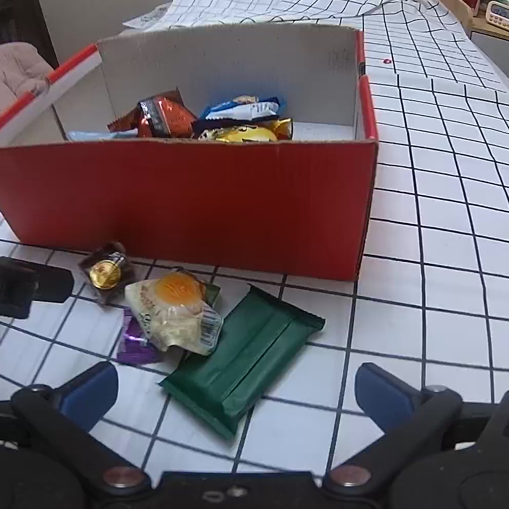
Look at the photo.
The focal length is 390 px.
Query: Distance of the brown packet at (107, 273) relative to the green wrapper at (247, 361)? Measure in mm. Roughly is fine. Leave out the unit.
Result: 108
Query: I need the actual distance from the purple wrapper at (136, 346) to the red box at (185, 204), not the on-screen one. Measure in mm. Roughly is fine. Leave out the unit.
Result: 89
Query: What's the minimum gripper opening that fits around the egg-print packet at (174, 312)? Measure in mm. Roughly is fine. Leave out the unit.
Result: 39
